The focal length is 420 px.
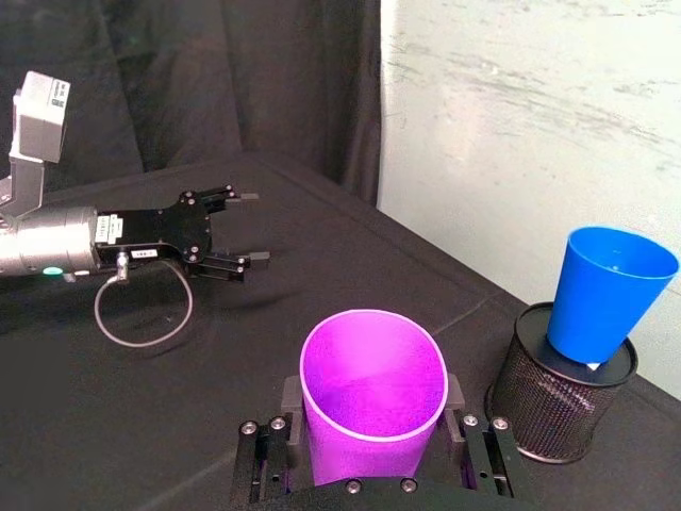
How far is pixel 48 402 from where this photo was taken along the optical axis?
36.4 centimetres

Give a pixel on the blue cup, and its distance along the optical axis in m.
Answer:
(605, 295), 0.255 m

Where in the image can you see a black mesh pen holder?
(553,402)

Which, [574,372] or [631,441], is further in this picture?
[631,441]

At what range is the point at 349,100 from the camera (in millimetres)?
927

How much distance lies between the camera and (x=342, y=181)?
1025 mm

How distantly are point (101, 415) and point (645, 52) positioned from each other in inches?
29.34

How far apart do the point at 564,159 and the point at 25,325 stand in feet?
2.52

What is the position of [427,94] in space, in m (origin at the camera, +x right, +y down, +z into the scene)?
(0.184, -0.341, 0.878)

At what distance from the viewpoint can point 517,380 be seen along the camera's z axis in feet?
1.04

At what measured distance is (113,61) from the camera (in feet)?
2.18

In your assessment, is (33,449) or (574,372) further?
(33,449)

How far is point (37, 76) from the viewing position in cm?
27.9

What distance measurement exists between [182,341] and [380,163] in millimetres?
751

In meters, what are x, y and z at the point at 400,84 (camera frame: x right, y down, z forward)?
(0.137, -0.385, 0.937)

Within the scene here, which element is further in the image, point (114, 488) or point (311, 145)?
point (311, 145)

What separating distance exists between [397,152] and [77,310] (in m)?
0.77

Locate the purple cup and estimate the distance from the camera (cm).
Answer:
(371,398), 17.8 cm

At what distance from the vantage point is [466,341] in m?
0.44

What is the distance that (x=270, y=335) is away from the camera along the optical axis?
1.443 feet
